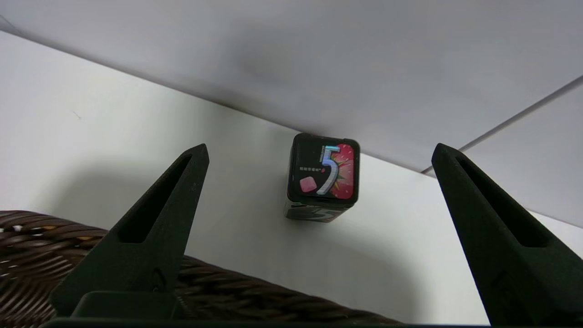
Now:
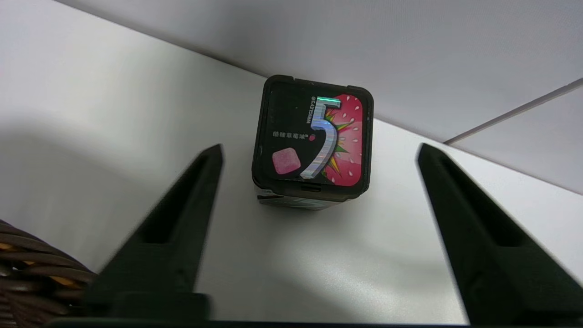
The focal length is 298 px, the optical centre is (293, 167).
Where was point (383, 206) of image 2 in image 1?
[376, 219]
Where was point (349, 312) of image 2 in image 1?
[353, 298]
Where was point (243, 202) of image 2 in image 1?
[274, 218]
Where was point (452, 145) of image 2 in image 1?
[427, 174]
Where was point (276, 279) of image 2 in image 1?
[299, 273]
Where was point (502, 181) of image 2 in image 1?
hidden
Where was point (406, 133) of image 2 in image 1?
[392, 165]
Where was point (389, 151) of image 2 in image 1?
[380, 179]
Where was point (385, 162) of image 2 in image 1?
[377, 187]
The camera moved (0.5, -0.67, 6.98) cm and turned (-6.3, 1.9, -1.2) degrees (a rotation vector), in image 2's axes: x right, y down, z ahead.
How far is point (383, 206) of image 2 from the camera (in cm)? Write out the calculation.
In image 1: (376, 219)
Lens distortion: small
Without the rotation = (376, 219) rotated by (6.3, -1.9, 1.2) degrees = (364, 187)
Parallax in x = 364 - 383 = -19 px
Pixels from centre = 364 - 293 = 71 px
Depth = (focal length * move right - pixels from centre * move ahead) / parallax = (298 * 0.5 - 71 * 6.98) / (-19) = (149 - 495.58) / (-19) = -346.58 / (-19) = 18.2 cm
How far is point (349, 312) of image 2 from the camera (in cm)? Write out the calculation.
In image 1: (353, 298)
Lens distortion: small
Without the rotation = (353, 298) rotated by (6.3, -1.9, 1.2) degrees = (338, 261)
Parallax in y = 261 - 312 = -51 px
Pixels from centre = 261 - 167 = 94 px
Depth = (focal length * move down - pixels from centre * move ahead) / parallax = (298 * (-0.67) - 94 * 6.98) / (-51) = (-199.66 - 656.12) / (-51) = -855.78 / (-51) = 16.8 cm
